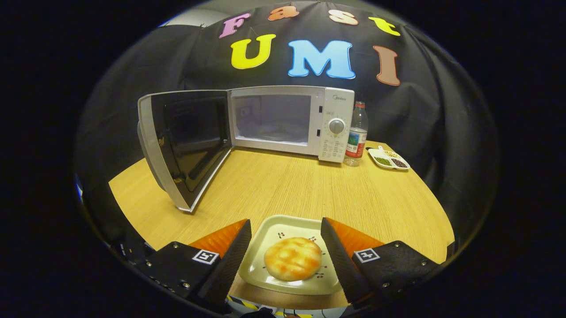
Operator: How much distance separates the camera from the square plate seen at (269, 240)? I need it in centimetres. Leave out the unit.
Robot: 20.4
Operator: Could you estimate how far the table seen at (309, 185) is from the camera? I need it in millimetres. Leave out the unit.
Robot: 343
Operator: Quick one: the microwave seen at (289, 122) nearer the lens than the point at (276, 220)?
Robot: no
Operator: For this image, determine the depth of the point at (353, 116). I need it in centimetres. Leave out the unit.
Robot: 35.8
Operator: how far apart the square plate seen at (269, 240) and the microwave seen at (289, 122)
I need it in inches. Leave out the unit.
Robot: 14.1
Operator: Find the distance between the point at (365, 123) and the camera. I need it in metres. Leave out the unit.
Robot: 0.356
